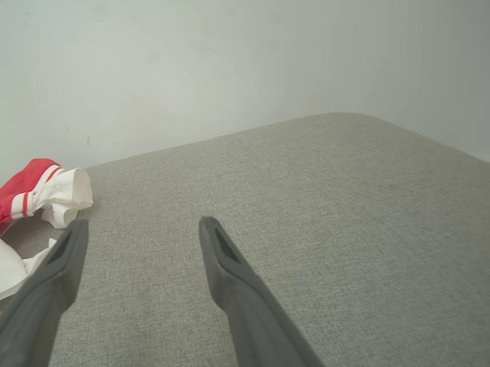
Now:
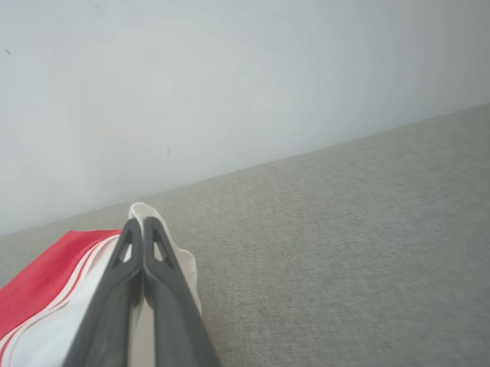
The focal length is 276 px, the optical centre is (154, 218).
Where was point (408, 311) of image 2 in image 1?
[193, 216]
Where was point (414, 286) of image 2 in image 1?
[201, 205]
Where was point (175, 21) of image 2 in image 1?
[91, 33]
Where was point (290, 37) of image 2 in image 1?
[179, 58]
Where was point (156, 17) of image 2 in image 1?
[76, 28]
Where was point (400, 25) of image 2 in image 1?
[255, 58]
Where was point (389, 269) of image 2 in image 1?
[193, 198]
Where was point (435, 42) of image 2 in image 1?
[280, 72]
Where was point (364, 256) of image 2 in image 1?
[183, 193]
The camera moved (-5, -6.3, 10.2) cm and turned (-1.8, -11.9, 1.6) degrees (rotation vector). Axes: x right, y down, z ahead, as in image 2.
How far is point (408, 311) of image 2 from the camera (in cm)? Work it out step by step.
In image 1: (193, 216)
Lens distortion: too large to triangulate
Estimated depth ≈ 14.5 cm
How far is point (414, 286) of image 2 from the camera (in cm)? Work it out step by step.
In image 1: (201, 205)
Lens distortion: too large to triangulate
Estimated depth ≈ 15.4 cm
